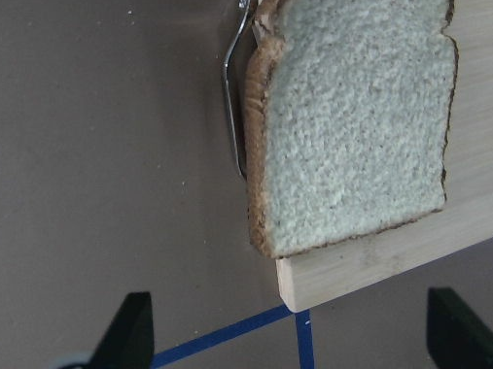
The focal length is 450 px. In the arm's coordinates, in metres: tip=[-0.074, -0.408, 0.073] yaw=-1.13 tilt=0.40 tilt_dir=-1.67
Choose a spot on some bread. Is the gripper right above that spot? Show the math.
Bread: at (349, 86)
Going straight down, the gripper lands at: (224, 211)
Gap right in the image ≈ 0.051 m
Gap up in the image ≈ 0.066 m
Image right, in the arm's axes = (cos(yaw), sin(yaw)) = (cos(-1.13), sin(-1.13)) = (0.427, -0.904)
Image up, in the arm's axes = (-sin(yaw), cos(yaw)) = (0.904, 0.427)
Move = gap right × image right + gap up × image up = 0.051 × (0.427, -0.904) + 0.066 × (0.904, 0.427) = (0.081, -0.018) m
Goal = tip + move = (-0.074, -0.408) + (0.081, -0.018) = (0.007, -0.426) m
Length of the move = √(0.081² + (-0.018)²) = 0.083 m
Lined up (within 0.02 m)? 0.083 ≥ 0.02, so no
